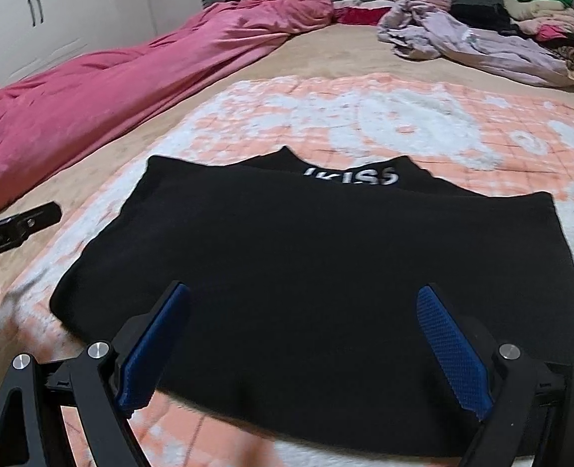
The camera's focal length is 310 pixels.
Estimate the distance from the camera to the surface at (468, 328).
It's about 7.8 centimeters away.

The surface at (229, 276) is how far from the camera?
About 22.6 centimeters.

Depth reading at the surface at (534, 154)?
It's roughly 29.9 centimeters from the lens.

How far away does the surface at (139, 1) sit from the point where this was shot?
Approximately 195.5 centimeters.

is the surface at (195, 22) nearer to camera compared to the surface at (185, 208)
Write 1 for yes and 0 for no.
0

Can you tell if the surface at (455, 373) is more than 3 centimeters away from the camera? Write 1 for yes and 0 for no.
1

